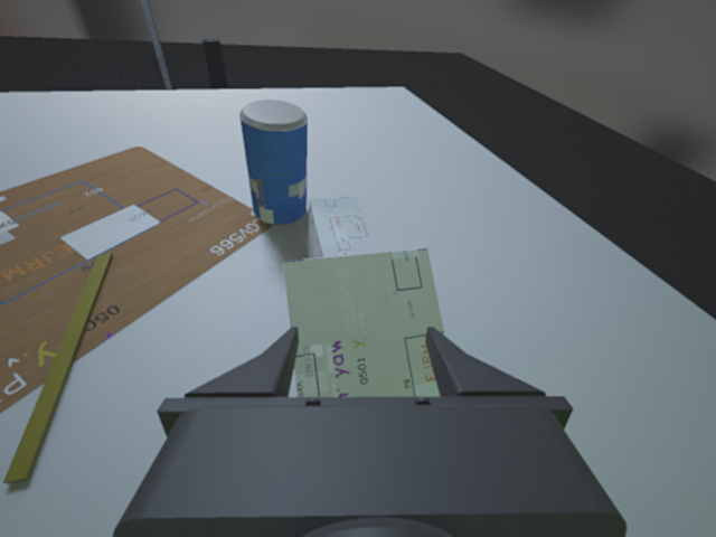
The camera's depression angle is 47 degrees.
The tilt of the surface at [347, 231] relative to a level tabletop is 0 degrees.
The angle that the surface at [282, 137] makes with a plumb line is 0 degrees.
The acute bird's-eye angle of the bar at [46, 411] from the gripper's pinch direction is 77 degrees.
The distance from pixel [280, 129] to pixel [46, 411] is 28 centimetres.
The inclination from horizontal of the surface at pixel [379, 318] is 30 degrees.
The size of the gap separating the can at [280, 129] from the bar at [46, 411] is 15 centimetres.
